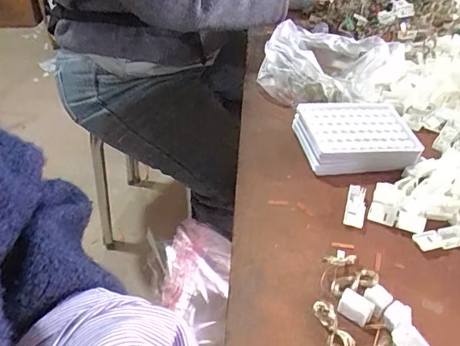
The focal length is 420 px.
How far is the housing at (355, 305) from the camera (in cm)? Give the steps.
Edge pixels: (339, 299), (371, 318)
Actual size ≈ 3.1 cm
Size in pixels = √((371 − 339)² + (318 − 299)²) = 37 px
Depth = focal length × actual size / size in pixels = 420 × 3.1 / 37 = 35.2 cm
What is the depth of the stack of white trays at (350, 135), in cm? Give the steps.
Edge pixels: (299, 142), (416, 136)
Actual size ≈ 14.3 cm
Size in pixels = √((416 − 299)² + (142 − 136)²) = 117 px
Depth = focal length × actual size / size in pixels = 420 × 14.3 / 117 = 51.3 cm
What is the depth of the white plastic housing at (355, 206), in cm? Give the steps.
Edge pixels: (359, 185), (352, 227)
Actual size ≈ 4.5 cm
Size in pixels = √((359 − 352)² + (227 − 185)²) = 43 px
Depth = focal length × actual size / size in pixels = 420 × 4.5 / 43 = 44.0 cm
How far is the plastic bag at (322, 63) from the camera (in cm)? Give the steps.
Edge pixels: (264, 47), (404, 74)
Actual size ≈ 21.4 cm
Size in pixels = √((404 − 264)² + (74 − 47)²) = 143 px
Depth = focal length × actual size / size in pixels = 420 × 21.4 / 143 = 62.9 cm
